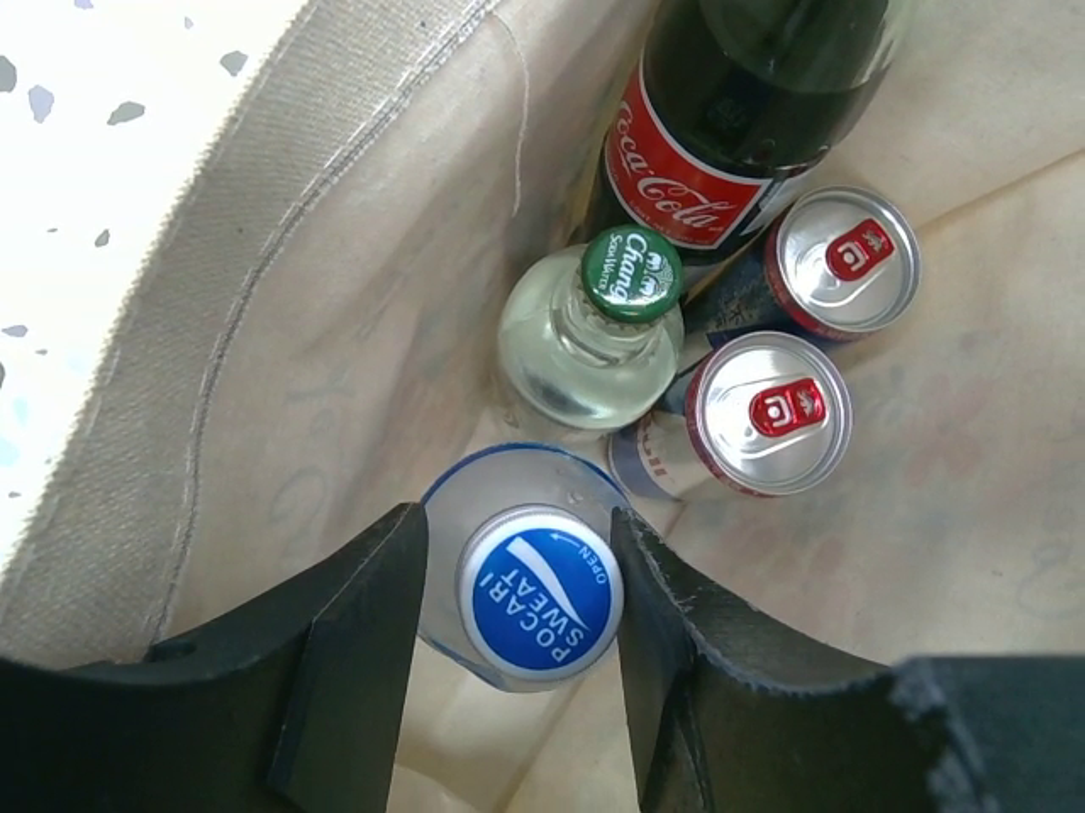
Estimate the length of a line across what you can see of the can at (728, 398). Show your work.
Physical span ≈ 4.4 cm
Edge pixels: (726, 345), (732, 486)
Span in pixels = √((732 − 726)² + (486 − 345)²) = 141 px
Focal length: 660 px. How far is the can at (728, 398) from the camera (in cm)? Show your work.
Depth = focal length × physical span / span in pixels = 660 × 4.4 / 141 = 20.6 cm
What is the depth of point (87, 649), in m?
0.08
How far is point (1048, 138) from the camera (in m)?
0.17
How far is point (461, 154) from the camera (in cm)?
12.6
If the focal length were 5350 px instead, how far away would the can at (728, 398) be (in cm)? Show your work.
Depth = focal length × physical span / span in pixels = 5350 × 4.4 / 141 = 167.0 cm
